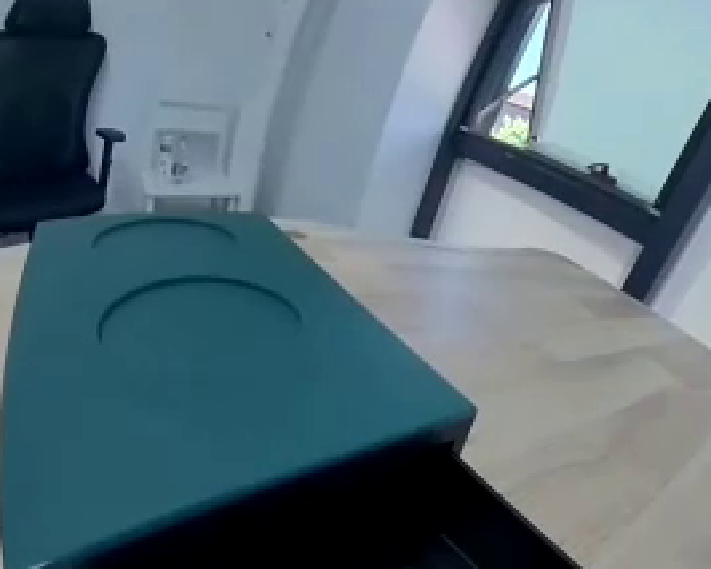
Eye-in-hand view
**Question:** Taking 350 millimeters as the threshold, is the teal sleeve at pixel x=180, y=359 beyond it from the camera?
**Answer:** no

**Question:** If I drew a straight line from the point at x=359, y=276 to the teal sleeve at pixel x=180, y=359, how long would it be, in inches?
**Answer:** I get 12.3 inches.

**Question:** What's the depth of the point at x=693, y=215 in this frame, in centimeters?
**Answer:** Roughly 84.5 centimeters.

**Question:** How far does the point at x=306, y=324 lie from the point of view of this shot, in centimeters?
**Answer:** Around 19.4 centimeters.

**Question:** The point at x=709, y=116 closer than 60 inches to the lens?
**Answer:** yes

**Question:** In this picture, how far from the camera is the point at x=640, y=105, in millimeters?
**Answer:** Roughly 1222 millimeters from the viewpoint.

